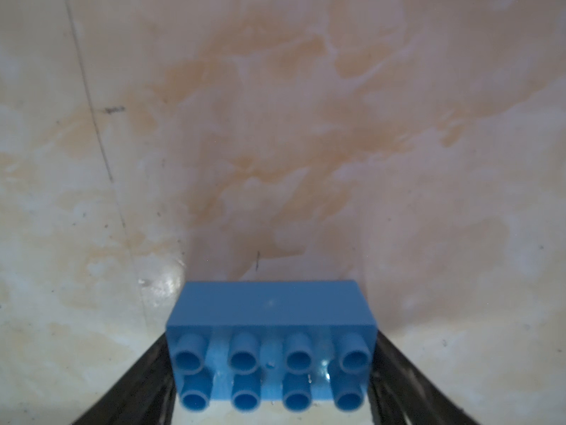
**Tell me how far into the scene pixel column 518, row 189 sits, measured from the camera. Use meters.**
0.083

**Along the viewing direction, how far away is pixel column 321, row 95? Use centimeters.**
6.9

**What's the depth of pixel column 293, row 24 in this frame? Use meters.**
0.062

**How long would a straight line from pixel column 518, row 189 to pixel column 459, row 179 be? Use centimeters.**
2.1

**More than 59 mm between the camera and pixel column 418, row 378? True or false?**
true

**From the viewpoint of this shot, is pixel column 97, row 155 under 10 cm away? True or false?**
true

